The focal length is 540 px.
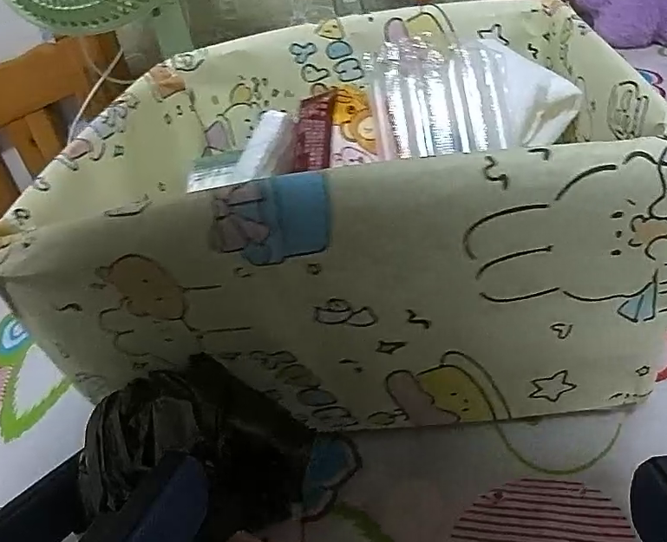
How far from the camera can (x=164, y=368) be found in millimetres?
154

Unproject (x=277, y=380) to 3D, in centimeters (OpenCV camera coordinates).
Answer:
(-1.6, 3.1, 15.2)

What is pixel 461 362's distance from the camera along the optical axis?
0.448ft

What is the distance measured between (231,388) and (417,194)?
7.5 centimetres

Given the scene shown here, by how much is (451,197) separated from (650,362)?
0.082 m

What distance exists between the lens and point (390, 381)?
0.146 metres

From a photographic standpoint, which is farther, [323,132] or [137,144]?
[137,144]

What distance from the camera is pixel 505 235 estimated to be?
108 millimetres

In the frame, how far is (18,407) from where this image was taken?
23.0 cm

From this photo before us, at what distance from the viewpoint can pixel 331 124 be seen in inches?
7.02

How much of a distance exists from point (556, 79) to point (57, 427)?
0.811 feet

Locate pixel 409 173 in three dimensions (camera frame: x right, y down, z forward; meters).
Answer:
(0.015, -0.019, 0.104)

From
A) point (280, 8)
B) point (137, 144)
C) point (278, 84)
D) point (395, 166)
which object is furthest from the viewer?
point (280, 8)

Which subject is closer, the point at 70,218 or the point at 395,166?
the point at 395,166

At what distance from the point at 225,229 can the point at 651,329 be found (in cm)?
11.1

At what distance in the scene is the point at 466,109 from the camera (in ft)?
0.547

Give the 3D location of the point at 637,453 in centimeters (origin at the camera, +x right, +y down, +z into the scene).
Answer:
(9.3, 5.6, 13.9)

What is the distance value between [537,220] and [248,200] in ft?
0.198

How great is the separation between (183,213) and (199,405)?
0.052 m

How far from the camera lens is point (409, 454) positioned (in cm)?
16.3

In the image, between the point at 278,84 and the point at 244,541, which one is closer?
the point at 244,541

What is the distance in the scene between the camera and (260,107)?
0.253 metres

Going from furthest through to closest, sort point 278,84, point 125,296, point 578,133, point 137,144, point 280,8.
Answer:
point 280,8
point 278,84
point 137,144
point 578,133
point 125,296
